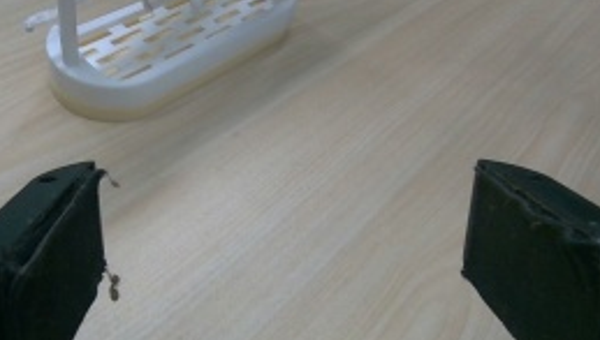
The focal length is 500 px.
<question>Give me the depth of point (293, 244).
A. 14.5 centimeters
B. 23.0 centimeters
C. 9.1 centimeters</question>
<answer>B.</answer>
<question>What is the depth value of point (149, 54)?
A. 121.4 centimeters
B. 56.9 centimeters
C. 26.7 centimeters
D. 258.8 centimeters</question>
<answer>C.</answer>
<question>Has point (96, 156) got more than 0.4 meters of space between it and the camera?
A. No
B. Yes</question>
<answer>A.</answer>
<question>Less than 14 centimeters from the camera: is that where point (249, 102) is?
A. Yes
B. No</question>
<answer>B.</answer>
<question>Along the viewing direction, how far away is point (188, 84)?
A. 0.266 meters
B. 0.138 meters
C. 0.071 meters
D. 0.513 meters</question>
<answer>A.</answer>
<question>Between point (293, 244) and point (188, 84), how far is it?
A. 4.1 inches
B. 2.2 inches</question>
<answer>A.</answer>
